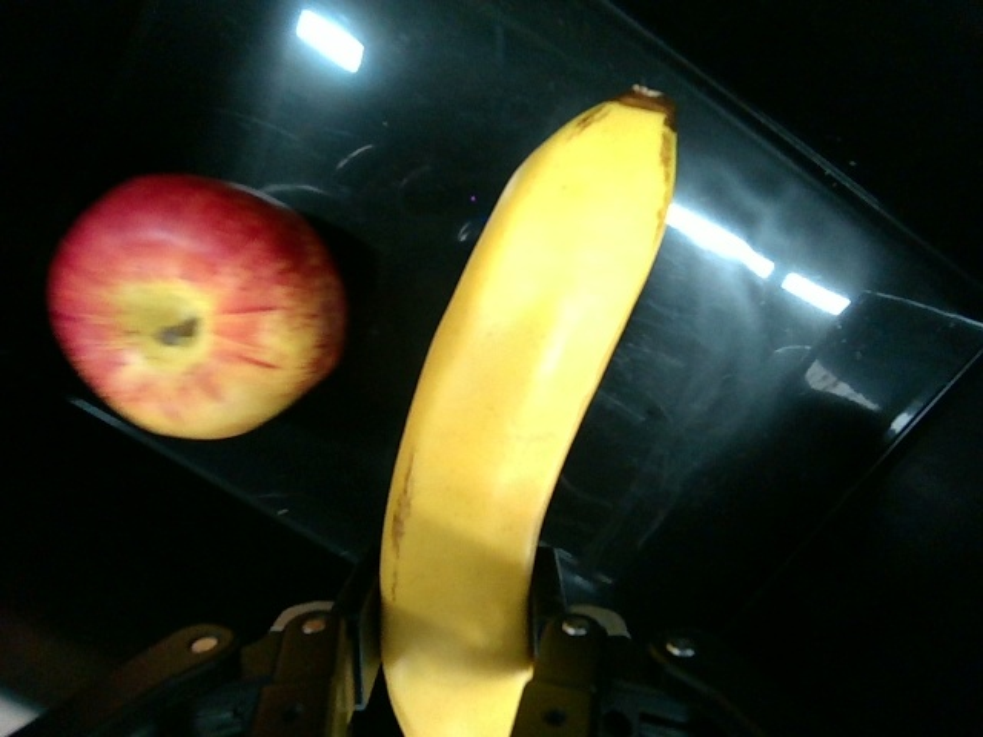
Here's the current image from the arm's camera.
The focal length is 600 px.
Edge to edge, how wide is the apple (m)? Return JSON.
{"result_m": 0.072}
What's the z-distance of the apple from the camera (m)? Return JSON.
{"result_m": 0.147}
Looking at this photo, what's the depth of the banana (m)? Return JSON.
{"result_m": 0.121}
